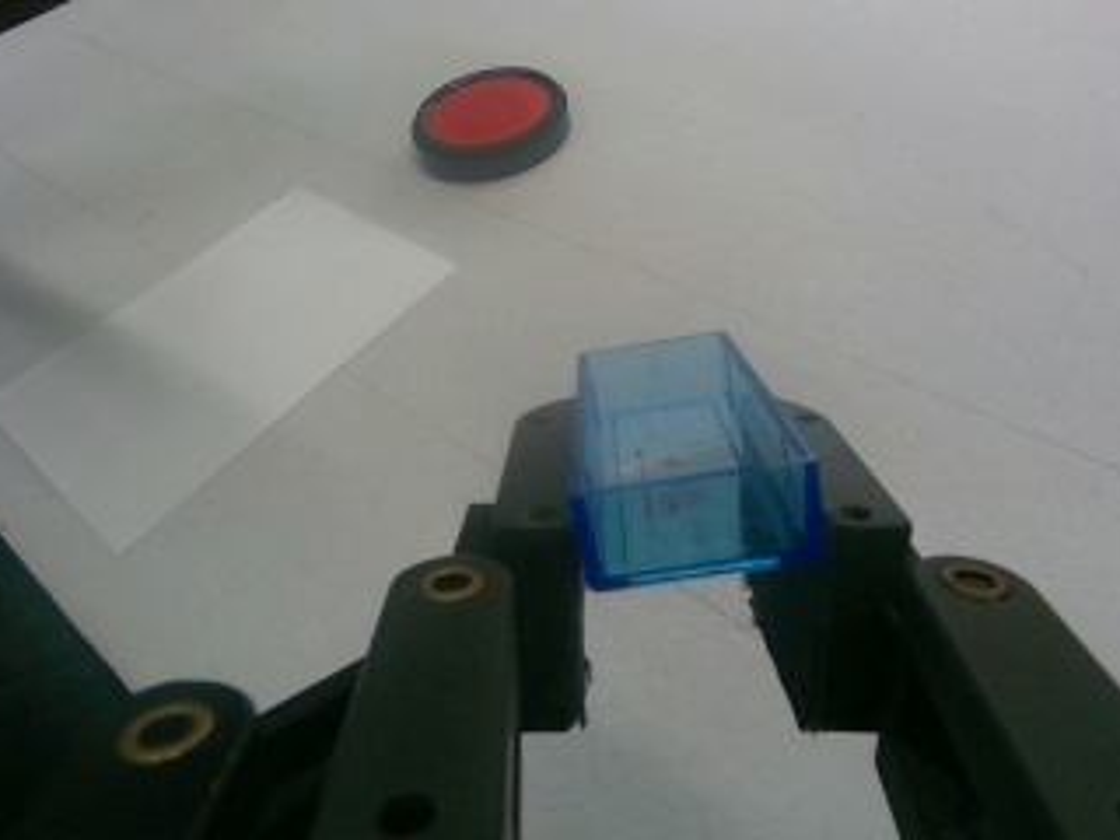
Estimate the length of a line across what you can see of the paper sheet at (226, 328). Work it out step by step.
Real size ≈ 14.6 cm
Endpoints: (49, 482), (354, 219)
Size in the image = √((354 − 49)² + (482 − 219)²) = 403 px
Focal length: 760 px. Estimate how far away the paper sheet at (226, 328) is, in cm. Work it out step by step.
Distance = focal length × real size / size in the image = 760 × 14.6 / 403 = 27.5 cm
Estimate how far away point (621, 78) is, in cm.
35.3
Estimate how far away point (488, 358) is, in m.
0.256
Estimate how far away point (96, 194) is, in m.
0.356
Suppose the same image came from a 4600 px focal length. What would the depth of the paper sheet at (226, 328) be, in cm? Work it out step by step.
Distance = focal length × real size / size in the image = 4600 × 14.6 / 403 = 166.7 cm
